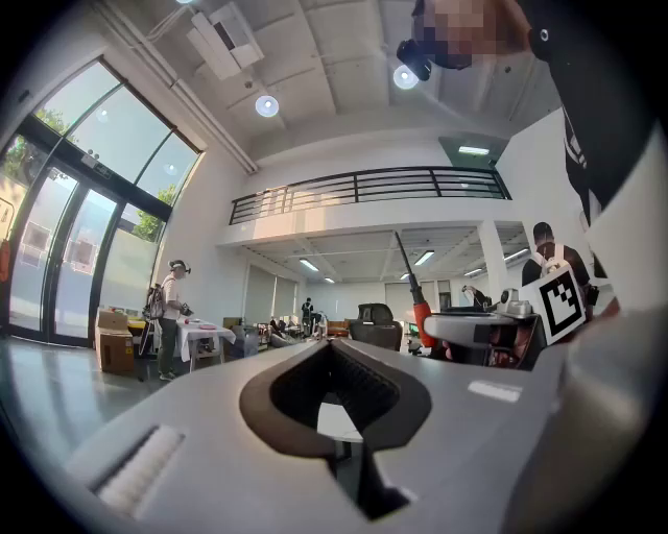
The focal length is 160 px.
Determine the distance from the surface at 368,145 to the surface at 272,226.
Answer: 310 centimeters
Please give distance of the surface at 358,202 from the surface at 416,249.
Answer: 240 centimeters
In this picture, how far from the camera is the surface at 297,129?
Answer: 374 centimeters
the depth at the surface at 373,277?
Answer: 626 centimeters
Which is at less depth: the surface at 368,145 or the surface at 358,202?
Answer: The surface at 358,202
